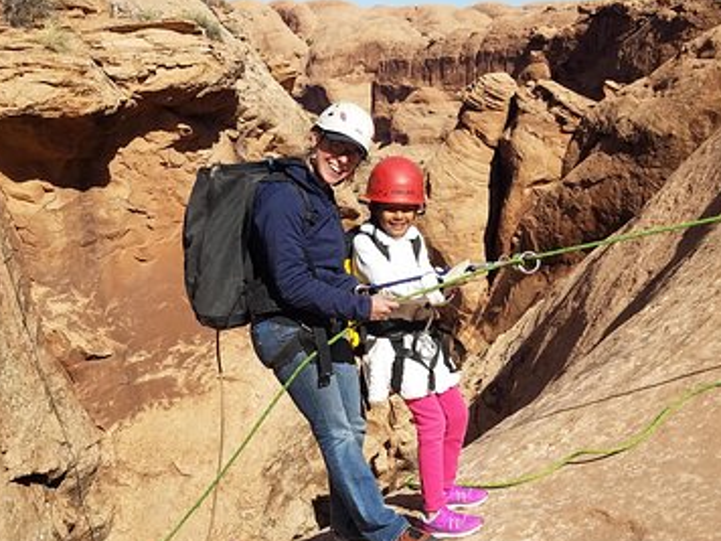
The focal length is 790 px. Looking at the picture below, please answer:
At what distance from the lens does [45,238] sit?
1269 centimetres

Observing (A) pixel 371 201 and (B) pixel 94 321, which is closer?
(A) pixel 371 201

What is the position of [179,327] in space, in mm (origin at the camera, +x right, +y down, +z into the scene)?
(-3165, 990, 13728)

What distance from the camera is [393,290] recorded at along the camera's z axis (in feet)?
13.7

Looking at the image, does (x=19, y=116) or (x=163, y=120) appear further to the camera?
(x=163, y=120)

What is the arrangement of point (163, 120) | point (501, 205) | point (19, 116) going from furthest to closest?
1. point (501, 205)
2. point (163, 120)
3. point (19, 116)

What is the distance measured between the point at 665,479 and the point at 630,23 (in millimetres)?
32918

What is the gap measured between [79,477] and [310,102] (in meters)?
66.0

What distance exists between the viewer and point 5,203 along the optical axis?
12192 mm

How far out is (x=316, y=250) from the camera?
13.1ft

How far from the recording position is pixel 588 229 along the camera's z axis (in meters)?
17.6

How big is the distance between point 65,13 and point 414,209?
10.4m

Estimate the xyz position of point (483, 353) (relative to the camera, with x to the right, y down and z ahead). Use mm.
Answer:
(2474, 1682, 15979)

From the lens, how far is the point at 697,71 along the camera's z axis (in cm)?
1615

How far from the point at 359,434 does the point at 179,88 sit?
32.9ft

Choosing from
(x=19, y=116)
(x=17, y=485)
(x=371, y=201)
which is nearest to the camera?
(x=371, y=201)

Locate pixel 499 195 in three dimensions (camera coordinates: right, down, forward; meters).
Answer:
(3.94, -2.13, 22.52)

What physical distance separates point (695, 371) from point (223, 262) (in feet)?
10.9

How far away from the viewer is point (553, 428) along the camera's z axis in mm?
5632

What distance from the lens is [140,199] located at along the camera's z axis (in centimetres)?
1381

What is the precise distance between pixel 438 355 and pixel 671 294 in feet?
11.4

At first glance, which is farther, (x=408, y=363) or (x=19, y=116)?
(x=19, y=116)

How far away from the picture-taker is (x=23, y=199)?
12420mm
